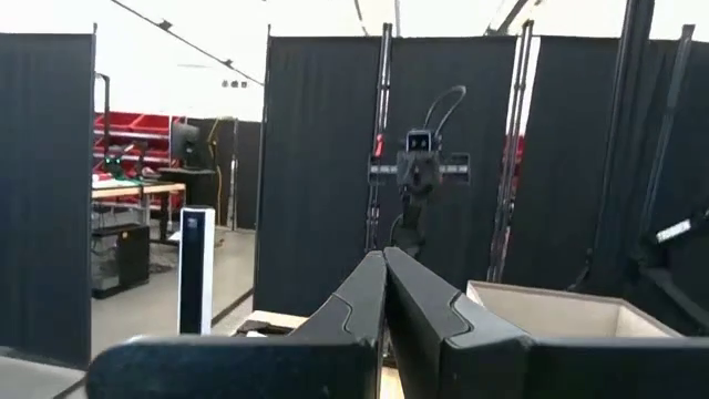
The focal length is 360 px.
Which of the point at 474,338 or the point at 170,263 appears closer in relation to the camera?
the point at 474,338

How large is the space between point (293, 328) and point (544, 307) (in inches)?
21.88

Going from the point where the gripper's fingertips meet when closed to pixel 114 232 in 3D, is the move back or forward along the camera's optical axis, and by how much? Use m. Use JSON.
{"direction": "forward", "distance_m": 2.523}

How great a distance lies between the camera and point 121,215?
292.1 cm

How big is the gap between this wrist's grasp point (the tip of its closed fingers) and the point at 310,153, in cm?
152.2

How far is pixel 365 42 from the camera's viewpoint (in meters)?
1.515

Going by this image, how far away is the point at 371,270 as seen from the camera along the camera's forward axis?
0.087 meters

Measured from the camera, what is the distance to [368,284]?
79 mm

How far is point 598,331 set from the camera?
67.2 cm

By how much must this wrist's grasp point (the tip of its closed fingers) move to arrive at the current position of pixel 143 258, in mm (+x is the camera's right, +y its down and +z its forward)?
(-1747, 427, 2779)

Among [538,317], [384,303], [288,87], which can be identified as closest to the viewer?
[384,303]

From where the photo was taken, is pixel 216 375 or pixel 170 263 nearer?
pixel 216 375

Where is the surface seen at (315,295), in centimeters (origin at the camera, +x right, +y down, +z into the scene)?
(-19.5, 42.2, 165.2)

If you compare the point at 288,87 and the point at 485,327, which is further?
the point at 288,87

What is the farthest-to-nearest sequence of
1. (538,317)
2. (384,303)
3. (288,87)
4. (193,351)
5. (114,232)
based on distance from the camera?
(114,232)
(288,87)
(538,317)
(384,303)
(193,351)

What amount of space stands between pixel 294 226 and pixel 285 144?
374mm

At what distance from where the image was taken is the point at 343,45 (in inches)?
60.18

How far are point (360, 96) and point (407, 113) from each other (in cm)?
21.1

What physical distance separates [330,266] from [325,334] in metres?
1.591

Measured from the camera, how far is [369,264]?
0.303 feet

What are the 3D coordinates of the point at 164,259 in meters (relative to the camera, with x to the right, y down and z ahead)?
(-1.859, 0.540, 3.434)

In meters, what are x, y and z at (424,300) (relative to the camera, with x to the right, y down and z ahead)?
(0.013, 0.019, 0.072)

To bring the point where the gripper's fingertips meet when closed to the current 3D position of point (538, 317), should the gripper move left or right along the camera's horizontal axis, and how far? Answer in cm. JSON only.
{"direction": "right", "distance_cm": 34.3}

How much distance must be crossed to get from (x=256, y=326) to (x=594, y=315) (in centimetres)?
72.5

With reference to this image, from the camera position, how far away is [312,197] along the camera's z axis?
1614 millimetres

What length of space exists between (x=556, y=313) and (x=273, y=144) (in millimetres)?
1306

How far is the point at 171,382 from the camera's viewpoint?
35 mm
